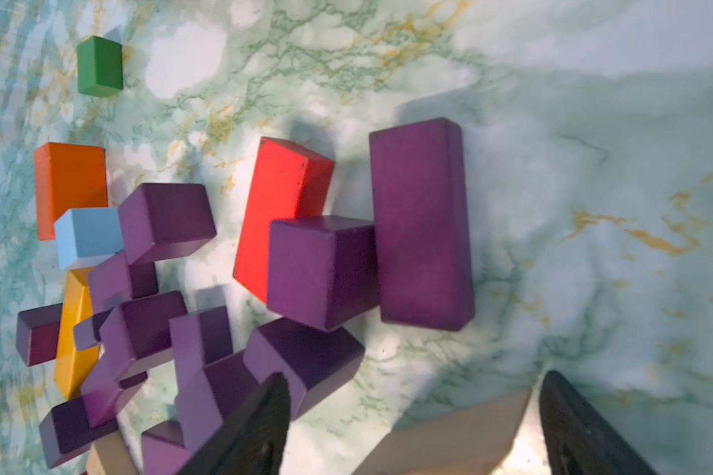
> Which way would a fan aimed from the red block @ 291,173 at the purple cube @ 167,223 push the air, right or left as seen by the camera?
left
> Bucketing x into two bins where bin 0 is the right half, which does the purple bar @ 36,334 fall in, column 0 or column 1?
column 1
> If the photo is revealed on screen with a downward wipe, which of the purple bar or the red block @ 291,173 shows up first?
the red block
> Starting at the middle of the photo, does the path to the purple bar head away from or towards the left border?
towards
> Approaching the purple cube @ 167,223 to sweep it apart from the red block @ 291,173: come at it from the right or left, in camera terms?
right
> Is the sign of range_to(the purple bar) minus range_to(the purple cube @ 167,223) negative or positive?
positive
